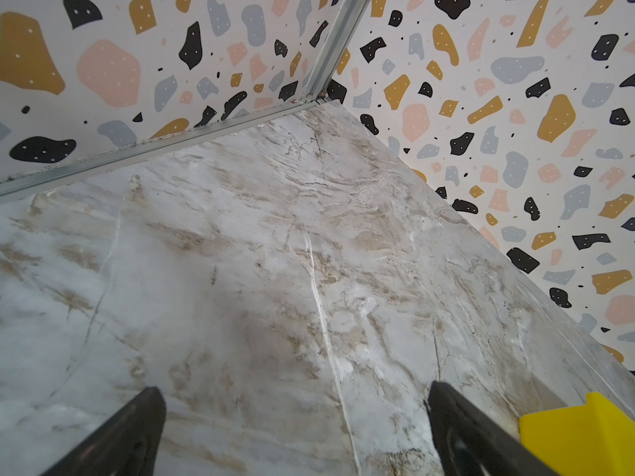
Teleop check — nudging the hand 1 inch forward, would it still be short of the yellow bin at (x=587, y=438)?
yes
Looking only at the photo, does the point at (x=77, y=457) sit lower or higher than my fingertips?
lower
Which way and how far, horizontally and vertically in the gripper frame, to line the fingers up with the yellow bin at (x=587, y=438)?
right 25.5 centimetres; down 15.4 centimetres
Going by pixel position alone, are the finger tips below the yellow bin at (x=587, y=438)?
no
